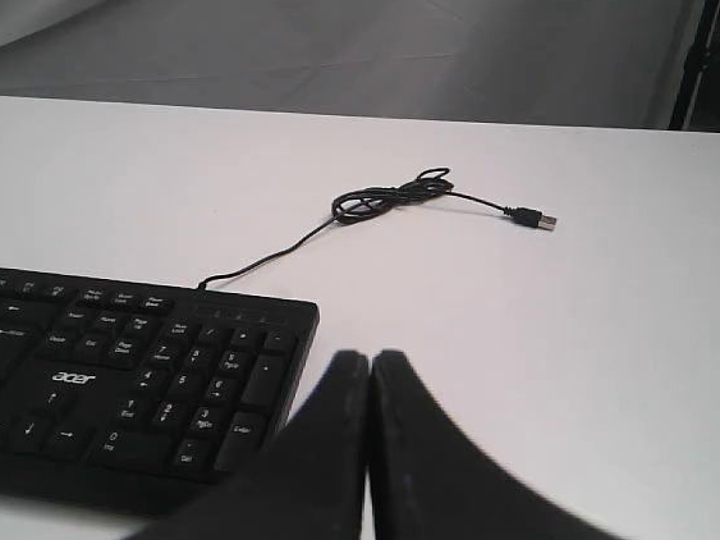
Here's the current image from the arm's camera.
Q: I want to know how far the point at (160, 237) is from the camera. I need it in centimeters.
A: 47.1
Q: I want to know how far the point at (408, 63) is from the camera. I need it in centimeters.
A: 92.0
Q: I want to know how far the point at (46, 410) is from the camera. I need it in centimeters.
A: 31.4
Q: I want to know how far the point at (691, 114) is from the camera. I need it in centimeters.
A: 85.0
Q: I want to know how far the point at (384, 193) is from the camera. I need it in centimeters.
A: 50.8
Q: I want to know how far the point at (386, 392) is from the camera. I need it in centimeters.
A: 9.7
